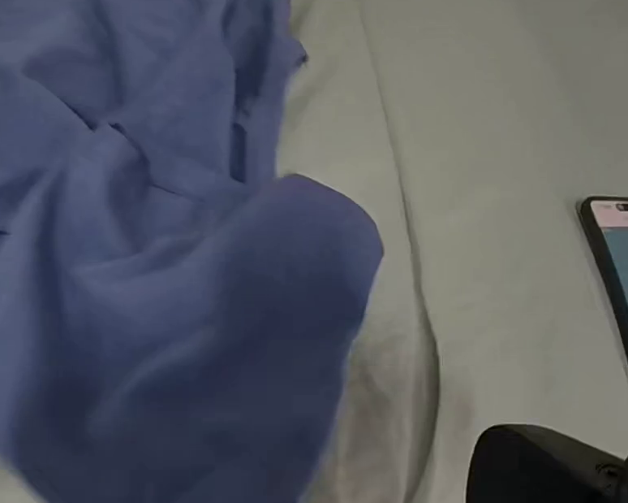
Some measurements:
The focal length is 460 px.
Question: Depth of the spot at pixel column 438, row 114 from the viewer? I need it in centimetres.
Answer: Approximately 29.0cm.

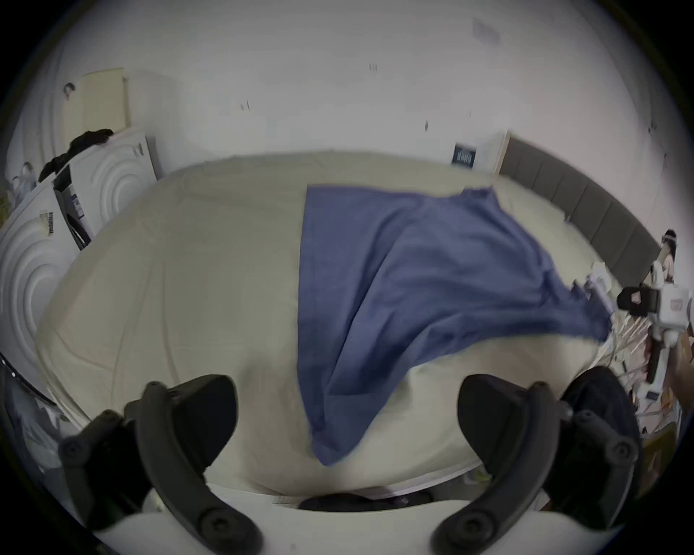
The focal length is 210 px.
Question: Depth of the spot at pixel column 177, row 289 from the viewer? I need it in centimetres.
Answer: Approximately 25.0cm.

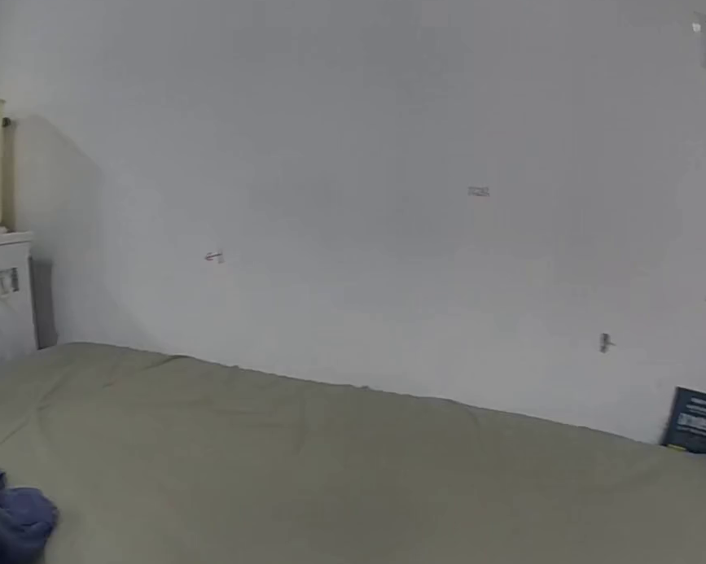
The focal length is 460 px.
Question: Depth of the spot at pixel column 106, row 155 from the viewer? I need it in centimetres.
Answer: Approximately 125.0cm.

